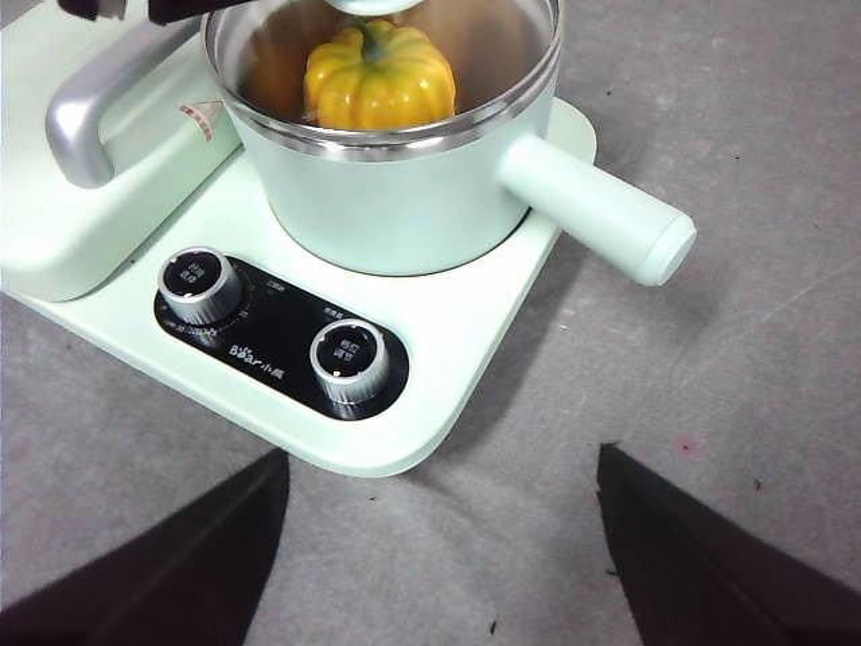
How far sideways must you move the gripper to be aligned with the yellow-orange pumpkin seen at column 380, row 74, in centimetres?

Roughly 3.1 centimetres left for the yellow-orange pumpkin seen at column 380, row 74.

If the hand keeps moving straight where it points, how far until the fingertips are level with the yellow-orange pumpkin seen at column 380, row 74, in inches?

9.0 inches forward.

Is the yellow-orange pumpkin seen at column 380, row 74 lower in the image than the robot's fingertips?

No.

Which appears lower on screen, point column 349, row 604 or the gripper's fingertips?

In the photo, point column 349, row 604 appears lower than the gripper's fingertips.

